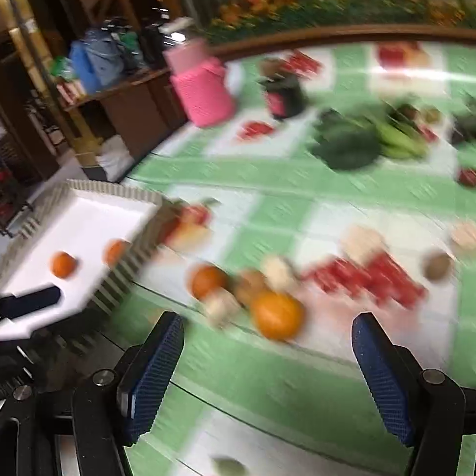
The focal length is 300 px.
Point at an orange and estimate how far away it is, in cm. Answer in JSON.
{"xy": [278, 315], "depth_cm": 18.2}
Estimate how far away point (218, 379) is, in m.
0.188
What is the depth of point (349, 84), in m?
0.443
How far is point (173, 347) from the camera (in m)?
0.095
